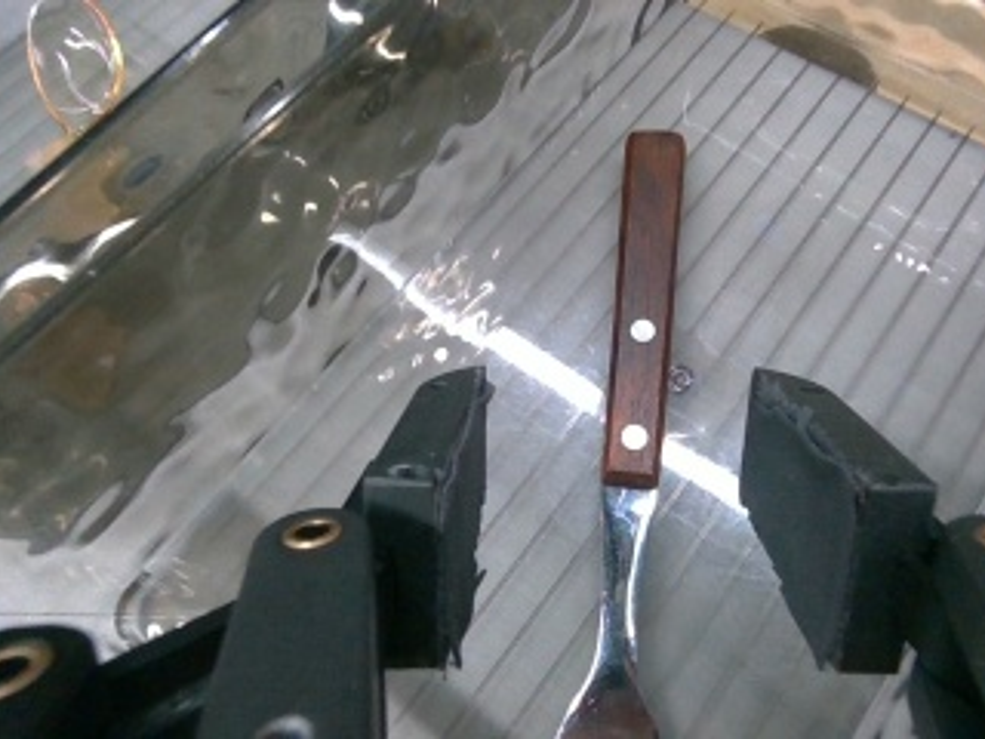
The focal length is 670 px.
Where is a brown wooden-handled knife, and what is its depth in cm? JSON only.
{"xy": [647, 309], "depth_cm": 16.6}
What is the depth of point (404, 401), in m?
0.171
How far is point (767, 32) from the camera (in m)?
0.210
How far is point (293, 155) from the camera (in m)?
0.127
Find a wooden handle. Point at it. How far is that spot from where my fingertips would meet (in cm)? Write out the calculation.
Where the fingertips would meet: at (603, 409), depth: about 11.2 cm
Wooden handle: at (657, 149), depth: about 18.1 cm
Ahead = object depth - fingertip depth = 18.1 - 11.2 = 6.9 cm
Right of the fingertips: about 2.0 cm
Down from the fingertips: about -6.6 cm
Distance = sqrt(ahead^2 + right^2 + down^2) = sqrt(6.9^2 + 2.0^2 + (-6.6)^2) = 9.8 cm
